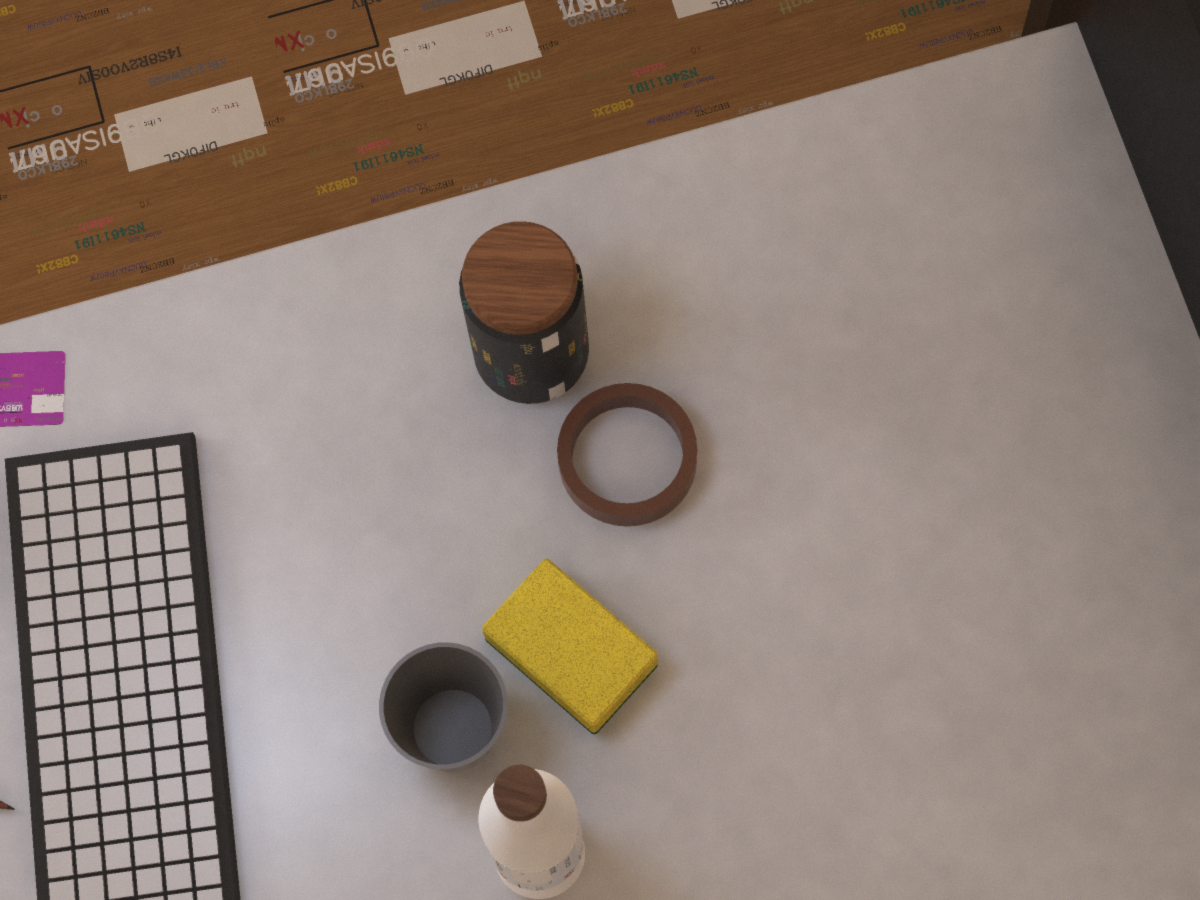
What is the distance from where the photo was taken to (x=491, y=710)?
1.730m

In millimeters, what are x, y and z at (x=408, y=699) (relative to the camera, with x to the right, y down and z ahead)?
(-125, 163, 1720)

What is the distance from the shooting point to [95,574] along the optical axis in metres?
1.766

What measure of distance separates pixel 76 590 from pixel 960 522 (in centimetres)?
59.7

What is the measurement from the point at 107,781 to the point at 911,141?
0.711 metres

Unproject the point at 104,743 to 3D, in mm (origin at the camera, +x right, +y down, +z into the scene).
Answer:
(-327, 193, 1731)

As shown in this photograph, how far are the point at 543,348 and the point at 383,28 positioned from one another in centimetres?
128.9

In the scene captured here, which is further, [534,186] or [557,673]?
[534,186]

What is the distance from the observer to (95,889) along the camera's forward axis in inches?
67.03

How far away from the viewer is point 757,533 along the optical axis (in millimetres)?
1779

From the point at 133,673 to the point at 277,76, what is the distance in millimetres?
1285

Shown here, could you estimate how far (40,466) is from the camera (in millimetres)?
1790

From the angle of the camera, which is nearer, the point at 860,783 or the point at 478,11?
the point at 860,783

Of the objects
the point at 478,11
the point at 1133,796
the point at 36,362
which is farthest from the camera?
the point at 478,11

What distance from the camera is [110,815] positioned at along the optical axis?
1720 millimetres

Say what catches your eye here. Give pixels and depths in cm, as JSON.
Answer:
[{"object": "cup", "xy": [443, 706], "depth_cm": 174.6}, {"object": "keyboard", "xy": [120, 674], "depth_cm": 174.5}]

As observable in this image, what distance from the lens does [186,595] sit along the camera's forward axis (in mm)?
1760

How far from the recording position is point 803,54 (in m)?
2.890
